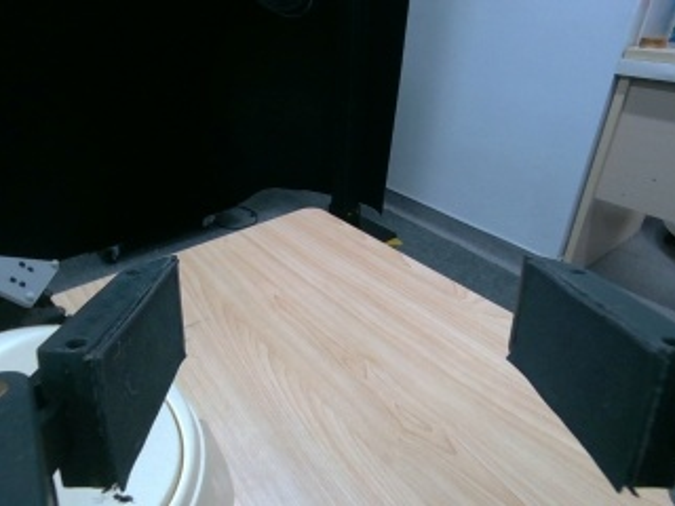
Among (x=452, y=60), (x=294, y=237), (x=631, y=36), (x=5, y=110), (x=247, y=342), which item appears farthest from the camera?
(x=452, y=60)

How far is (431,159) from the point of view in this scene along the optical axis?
1785 mm

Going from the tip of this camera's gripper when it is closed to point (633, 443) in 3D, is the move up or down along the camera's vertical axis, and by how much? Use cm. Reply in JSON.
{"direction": "down", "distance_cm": 2.2}

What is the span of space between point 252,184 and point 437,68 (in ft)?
2.52

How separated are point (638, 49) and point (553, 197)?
0.46 m

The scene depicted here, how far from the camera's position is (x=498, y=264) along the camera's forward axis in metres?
1.72

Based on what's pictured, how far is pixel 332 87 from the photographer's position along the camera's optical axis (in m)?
1.56

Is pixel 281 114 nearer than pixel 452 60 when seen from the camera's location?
Yes

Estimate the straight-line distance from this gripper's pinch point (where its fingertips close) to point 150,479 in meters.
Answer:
0.13

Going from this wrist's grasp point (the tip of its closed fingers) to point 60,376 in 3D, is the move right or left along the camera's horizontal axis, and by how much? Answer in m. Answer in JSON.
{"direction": "left", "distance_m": 0.040}

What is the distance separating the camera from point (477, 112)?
1.58 meters

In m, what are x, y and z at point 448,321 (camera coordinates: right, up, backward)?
(0.116, -0.073, -0.493)

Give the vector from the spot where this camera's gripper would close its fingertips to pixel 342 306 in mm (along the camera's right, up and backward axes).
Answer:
(3, -53, -399)

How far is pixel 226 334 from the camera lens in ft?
1.54

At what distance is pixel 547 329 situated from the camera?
89 millimetres

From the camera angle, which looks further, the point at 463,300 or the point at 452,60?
the point at 452,60

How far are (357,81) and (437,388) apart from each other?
1.29 m

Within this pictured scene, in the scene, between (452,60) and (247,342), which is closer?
(247,342)

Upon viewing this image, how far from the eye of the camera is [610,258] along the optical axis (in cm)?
173.1

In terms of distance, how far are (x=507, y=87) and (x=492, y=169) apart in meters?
0.28

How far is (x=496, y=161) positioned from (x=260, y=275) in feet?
4.13

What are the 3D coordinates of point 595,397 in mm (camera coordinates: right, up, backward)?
(42, -24, -78)

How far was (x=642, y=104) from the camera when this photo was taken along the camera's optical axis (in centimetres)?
123.2

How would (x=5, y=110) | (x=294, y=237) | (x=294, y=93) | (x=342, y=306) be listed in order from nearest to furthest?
(x=342, y=306) < (x=294, y=237) < (x=5, y=110) < (x=294, y=93)

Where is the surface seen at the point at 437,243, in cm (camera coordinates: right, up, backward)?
(39.3, 3.7, -184.3)

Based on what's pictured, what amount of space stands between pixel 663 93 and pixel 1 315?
56.91 inches

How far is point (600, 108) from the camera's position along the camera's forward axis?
1306 millimetres
